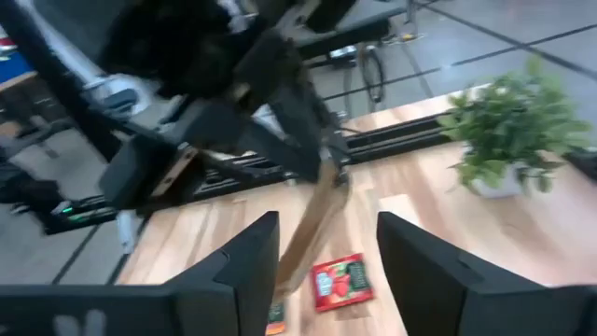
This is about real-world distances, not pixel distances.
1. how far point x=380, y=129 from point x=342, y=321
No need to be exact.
I get 38 cm.
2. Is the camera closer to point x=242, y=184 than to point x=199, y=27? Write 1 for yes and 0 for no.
0
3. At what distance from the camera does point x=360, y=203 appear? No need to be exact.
Roughly 49 cm.
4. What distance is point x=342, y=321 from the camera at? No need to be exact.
Roughly 35 cm.
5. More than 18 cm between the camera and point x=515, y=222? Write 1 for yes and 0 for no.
1
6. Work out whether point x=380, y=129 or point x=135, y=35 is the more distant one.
Point x=380, y=129 is further.
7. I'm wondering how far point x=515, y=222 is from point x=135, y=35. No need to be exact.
Around 44 cm, point to point.
